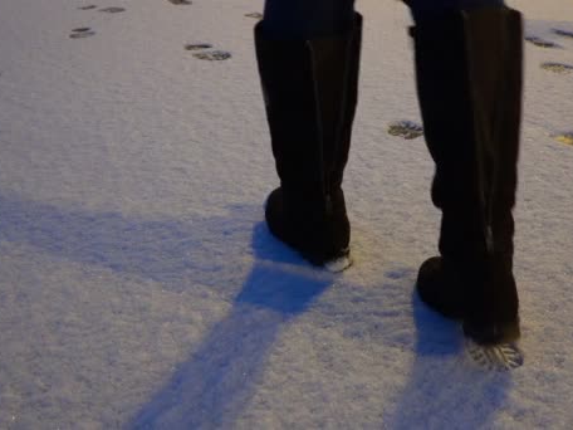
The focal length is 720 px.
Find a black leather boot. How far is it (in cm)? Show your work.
Location: (471, 165)
Endpoints: (471, 9), (476, 341)
Apparent size = √((476 - 471)² + (341 - 9)²) = 332 px
Physical size ≈ 37.3 cm
Depth = focal length · physical size / apparent size = 720 · 37.3 / 332 = 80.9 cm
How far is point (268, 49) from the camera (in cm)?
88.6
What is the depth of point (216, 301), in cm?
92.8
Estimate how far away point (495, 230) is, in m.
0.83
